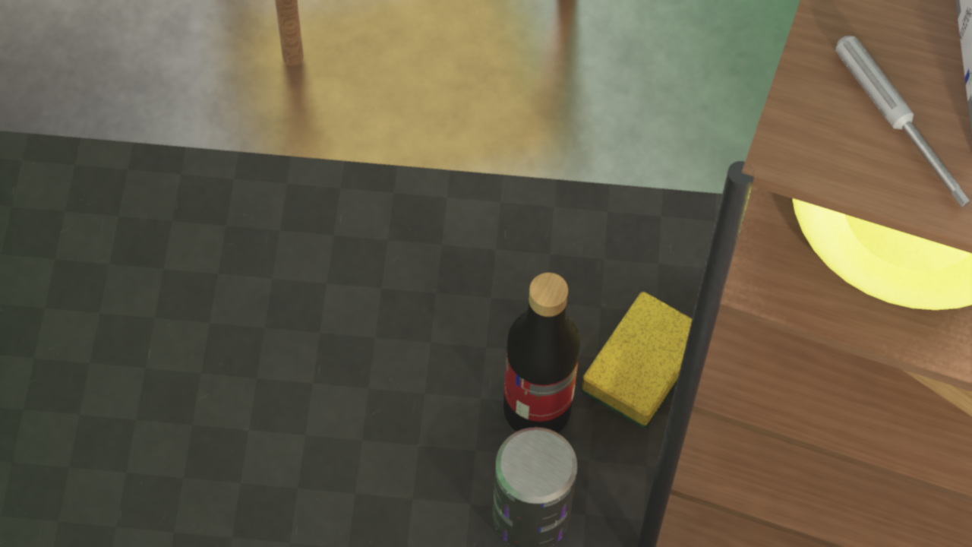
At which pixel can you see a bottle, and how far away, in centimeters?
(541, 359), 166.9 centimeters

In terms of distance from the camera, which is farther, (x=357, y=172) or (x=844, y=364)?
(x=357, y=172)

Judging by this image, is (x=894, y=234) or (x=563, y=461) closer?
(x=894, y=234)

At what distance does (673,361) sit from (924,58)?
64.1 centimetres

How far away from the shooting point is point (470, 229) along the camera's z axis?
1.897 m

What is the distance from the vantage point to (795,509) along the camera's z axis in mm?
1593

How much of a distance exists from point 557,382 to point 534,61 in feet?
3.527

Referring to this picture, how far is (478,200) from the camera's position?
6.270 ft

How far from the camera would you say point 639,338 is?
1815 mm

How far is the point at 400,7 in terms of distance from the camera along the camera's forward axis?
2747 mm

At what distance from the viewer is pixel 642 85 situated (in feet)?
8.850

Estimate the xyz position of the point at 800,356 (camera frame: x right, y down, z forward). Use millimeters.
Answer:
(225, 60, 1473)

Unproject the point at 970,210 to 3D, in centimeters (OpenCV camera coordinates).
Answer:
(27.2, -3.5, 115.8)

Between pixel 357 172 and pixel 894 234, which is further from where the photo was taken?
pixel 357 172

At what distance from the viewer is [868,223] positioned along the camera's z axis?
4.377 feet

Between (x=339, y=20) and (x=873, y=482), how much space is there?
1.334 meters

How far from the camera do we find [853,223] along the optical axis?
1334mm

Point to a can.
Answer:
[534,488]

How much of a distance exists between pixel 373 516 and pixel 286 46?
1039mm
